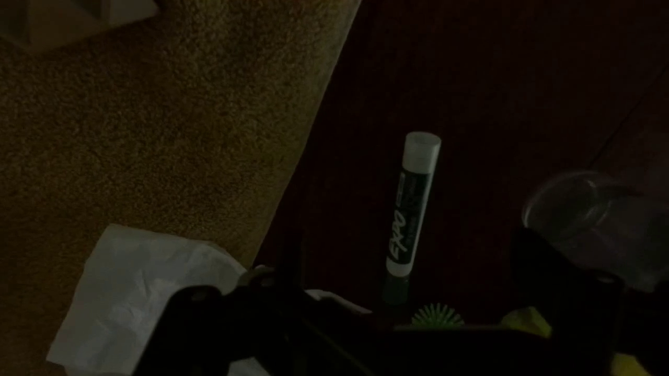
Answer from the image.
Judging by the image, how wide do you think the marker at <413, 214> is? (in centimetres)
1.7 cm

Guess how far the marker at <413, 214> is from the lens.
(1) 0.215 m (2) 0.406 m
(1) 0.215 m

